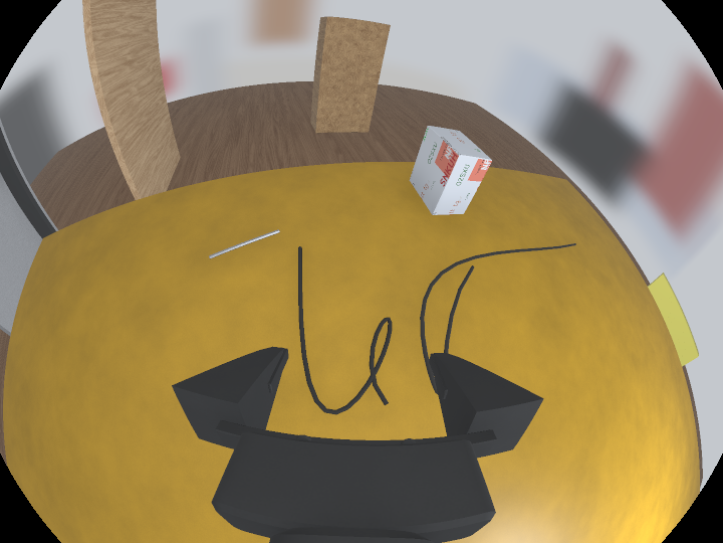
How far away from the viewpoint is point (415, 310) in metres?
0.187

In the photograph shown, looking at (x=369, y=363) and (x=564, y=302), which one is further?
(x=564, y=302)

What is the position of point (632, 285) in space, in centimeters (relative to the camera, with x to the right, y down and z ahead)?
(51.9, 2.6, 28.0)

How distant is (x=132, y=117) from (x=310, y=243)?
1586 millimetres

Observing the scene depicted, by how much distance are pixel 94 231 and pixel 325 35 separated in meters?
2.096

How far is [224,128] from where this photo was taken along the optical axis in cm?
200.1

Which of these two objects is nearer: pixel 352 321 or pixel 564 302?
pixel 352 321

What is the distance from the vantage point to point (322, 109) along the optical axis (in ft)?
6.151

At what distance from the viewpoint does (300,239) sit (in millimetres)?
209

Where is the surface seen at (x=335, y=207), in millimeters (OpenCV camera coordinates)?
(-25, -62, 239)

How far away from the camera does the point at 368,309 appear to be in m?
0.181

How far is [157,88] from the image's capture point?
0.995 metres

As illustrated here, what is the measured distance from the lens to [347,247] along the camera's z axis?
212 millimetres

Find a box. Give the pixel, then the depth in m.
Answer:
(448, 170), 0.215 m

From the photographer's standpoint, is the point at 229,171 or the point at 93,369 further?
the point at 229,171

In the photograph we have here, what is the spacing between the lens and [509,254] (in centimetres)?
24.4

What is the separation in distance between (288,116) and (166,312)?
9.141ft

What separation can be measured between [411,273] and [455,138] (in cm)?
14.8
